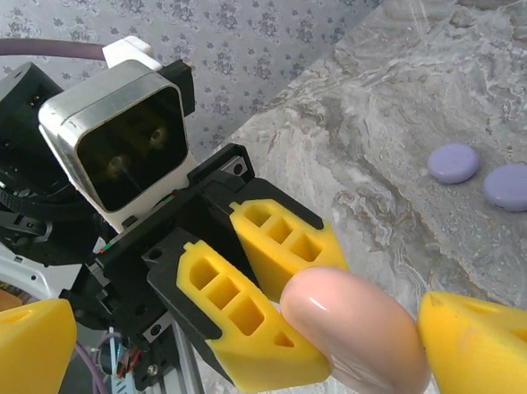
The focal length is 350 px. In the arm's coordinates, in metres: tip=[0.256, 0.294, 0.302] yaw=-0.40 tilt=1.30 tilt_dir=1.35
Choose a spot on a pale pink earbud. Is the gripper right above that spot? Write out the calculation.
Pale pink earbud: pixel (364, 331)
Going straight down, the gripper lands at: (294, 346)
Offset right in the picture: about 0.026 m
Offset up in the picture: about -0.004 m
Picture right, in the arm's axes = (cos(yaw), sin(yaw)) = (cos(-0.40), sin(-0.40)) = (0.921, -0.389)
Picture up, in the arm's axes = (-sin(yaw), cos(yaw)) = (0.389, 0.921)
Move = offset right * picture right + offset up * picture up = 0.026 * (0.921, -0.389) + (-0.004) * (0.389, 0.921) = (0.022, -0.014) m
Goal = tip + move = (0.256, 0.294) + (0.022, -0.014) = (0.278, 0.280) m
Distance to move = sqrt(0.022^2 + (-0.014)^2) = 0.026 m
Lined up (within 0.02 m)? 0.026 >= 0.02, so no
